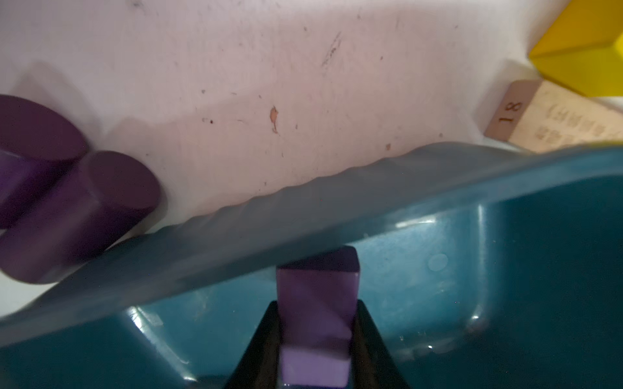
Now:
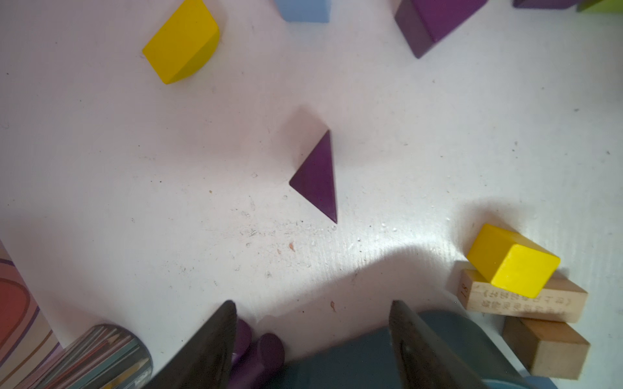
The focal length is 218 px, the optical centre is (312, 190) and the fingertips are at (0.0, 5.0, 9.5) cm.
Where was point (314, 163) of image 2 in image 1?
out of view
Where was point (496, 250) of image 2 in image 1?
out of view
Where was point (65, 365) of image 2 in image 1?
out of view
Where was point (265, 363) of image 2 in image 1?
[103, 197]
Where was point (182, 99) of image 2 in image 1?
out of view
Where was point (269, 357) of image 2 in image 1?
[117, 187]
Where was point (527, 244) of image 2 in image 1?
out of view
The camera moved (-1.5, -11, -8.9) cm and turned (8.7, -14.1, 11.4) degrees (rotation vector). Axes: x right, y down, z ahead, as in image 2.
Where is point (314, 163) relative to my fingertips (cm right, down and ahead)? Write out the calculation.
Match in image 1: out of view, so can't triangulate
Estimated depth ≈ 13.6 cm
Right of the camera = (x - centre x) * depth / focal length = (314 - 312) * 13.6 / 218 = 0.1 cm
Down from the camera = (y - centre y) * depth / focal length = (163 - 190) * 13.6 / 218 = -1.7 cm
From the fingertips = (right, down, depth) - fingertips = (0.1, -1.7, 13.6) - (0.0, 5.0, 9.5) = (0.1, -6.7, 4.1) cm
Between the fingers? no
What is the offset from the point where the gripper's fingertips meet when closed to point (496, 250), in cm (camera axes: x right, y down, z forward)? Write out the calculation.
Match in image 1: out of view, so can't triangulate
Estimated depth ≈ 14.2 cm
Right of the camera ≈ 12.0 cm
Down from the camera ≈ 3.7 cm
From the fingertips = (right, down, depth) - fingertips = (12.0, 3.7, 14.2) - (0.0, 5.0, 9.5) = (12.0, -1.3, 4.7) cm
Between the fingers? no
